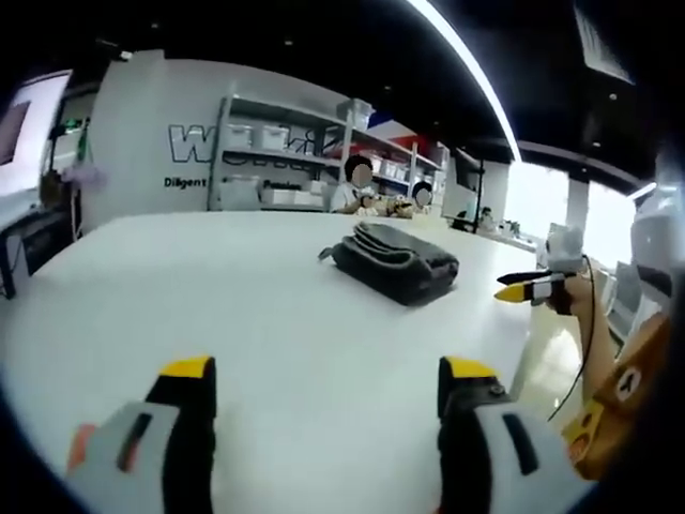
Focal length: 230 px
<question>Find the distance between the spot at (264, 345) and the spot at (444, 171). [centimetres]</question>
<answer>611.6 centimetres</answer>
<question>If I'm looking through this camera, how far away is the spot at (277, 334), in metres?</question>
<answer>0.215 metres</answer>
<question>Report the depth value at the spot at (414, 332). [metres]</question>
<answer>0.245 metres</answer>
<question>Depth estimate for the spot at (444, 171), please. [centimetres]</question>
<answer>509.5 centimetres</answer>
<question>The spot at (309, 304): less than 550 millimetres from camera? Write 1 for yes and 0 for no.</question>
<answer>1</answer>
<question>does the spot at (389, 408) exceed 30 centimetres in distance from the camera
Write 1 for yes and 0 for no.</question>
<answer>0</answer>
